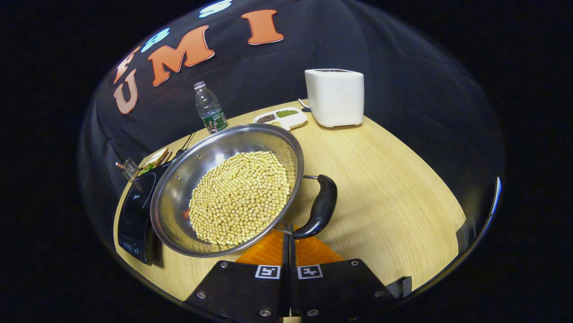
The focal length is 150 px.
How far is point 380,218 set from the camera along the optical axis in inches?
6.01

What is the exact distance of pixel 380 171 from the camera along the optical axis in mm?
214

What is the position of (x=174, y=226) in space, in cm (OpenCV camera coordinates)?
(-18.2, 11.3, 15.7)

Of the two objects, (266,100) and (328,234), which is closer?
(328,234)

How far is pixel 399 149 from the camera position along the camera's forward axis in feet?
0.787

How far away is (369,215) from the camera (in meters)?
0.161

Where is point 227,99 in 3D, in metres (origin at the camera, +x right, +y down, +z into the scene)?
(-0.288, -0.352, 0.581)

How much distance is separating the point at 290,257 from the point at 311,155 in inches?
8.96

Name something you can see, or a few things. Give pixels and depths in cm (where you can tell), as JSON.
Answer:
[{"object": "wooden table", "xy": [394, 188], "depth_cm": 18.1}, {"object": "white toaster", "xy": [335, 96], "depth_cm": 28.3}, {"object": "sandwich plate", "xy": [154, 161]}, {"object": "water bottle", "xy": [209, 110]}, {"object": "steel pot", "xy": [179, 188], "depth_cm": 22.6}, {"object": "small wire rack", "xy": [127, 168]}]

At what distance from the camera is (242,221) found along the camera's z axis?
0.175 meters

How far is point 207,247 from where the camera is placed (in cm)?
13.6

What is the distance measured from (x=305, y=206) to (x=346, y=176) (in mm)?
89

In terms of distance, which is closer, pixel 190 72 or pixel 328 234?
pixel 328 234

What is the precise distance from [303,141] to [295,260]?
289 millimetres

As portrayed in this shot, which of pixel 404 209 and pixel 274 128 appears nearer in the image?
pixel 404 209

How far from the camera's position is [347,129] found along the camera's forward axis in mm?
335

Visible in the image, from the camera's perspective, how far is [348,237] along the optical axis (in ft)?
0.484

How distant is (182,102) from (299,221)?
0.732 m
